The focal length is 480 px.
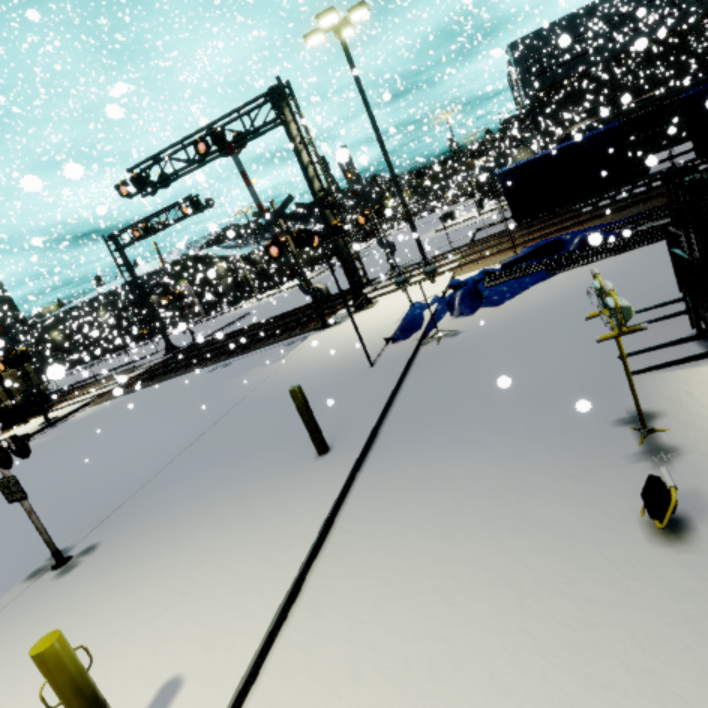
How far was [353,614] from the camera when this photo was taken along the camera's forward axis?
446 cm

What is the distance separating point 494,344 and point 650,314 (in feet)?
9.27

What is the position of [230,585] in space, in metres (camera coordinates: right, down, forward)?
(-1.32, 2.48, 5.40)

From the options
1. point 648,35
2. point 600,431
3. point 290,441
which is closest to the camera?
point 600,431

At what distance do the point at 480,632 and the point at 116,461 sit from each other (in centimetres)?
1230

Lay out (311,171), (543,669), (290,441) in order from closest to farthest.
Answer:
(543,669)
(290,441)
(311,171)

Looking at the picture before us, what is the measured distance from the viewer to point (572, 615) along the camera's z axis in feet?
11.6

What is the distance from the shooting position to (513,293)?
1251 centimetres

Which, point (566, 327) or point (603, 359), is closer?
point (603, 359)

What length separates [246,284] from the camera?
68544 mm

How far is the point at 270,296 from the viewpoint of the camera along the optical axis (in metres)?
54.5

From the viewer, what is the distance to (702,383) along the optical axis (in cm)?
545

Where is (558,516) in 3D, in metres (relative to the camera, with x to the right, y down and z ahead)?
(1.92, 1.51, 4.47)

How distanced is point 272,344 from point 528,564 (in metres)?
18.5

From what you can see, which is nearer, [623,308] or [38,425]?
[623,308]

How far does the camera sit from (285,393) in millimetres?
11938

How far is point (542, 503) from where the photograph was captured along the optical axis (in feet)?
15.5

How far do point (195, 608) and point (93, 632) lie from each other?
1360 millimetres

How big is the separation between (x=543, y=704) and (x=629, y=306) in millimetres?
3099

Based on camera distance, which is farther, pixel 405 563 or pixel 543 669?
pixel 405 563

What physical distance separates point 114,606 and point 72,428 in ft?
61.0

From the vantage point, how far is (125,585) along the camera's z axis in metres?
6.39

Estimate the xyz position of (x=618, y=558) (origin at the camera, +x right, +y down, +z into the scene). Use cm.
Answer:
(210, 161, 379)
